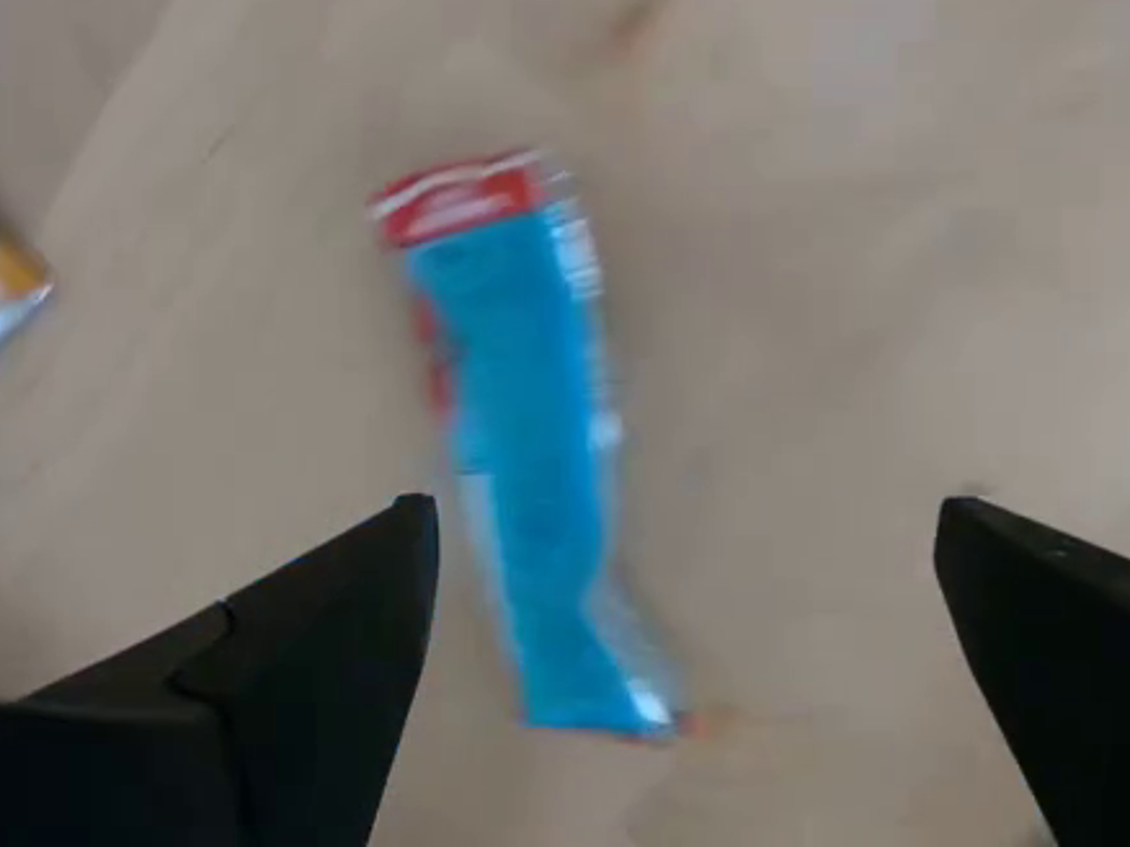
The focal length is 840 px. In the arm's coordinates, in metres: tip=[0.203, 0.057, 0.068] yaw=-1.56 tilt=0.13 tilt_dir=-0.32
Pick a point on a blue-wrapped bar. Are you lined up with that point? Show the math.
Blue-wrapped bar: at (532, 445)
Spot straight below the gripper: (643, 386)
Offset right in the picture ≈ -0.024 m
Offset up in the picture ≈ -0.008 m
Picture right, in the arm's axes = (cos(yaw), sin(yaw)) = (cos(-1.56), sin(-1.56)) = (0.011, -1.000)
Picture up, in the arm's axes = (-sin(yaw), cos(yaw)) = (1.000, 0.011)
Move = offset right × picture right + offset up × picture up = -0.024 × (0.011, -1.000) + (-0.008) × (1.000, 0.011) = (-0.008, 0.024) m
Goal = tip + move = (0.203, 0.057) + (-0.008, 0.024) = (0.195, 0.081) m
Length of the move = √((-0.008)² + 0.024²) = 0.025 m
Lined up (within 0.02 m)? 0.025 ≥ 0.02, so no
